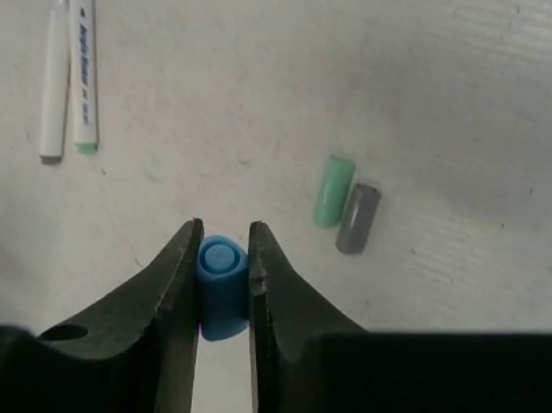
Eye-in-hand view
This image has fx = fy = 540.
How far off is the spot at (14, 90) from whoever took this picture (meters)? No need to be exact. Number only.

0.33

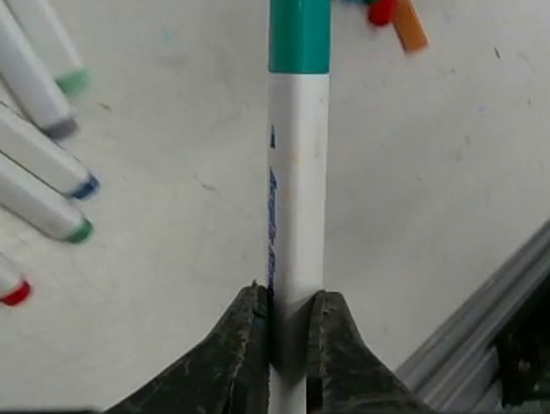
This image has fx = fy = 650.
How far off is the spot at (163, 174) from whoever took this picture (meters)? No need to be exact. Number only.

0.26

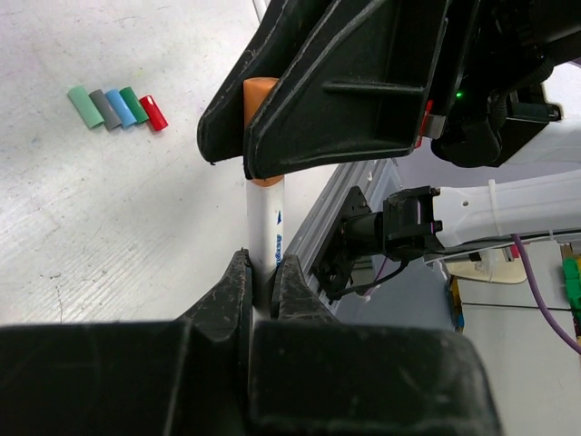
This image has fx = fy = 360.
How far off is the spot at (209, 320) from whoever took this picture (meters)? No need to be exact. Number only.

0.08

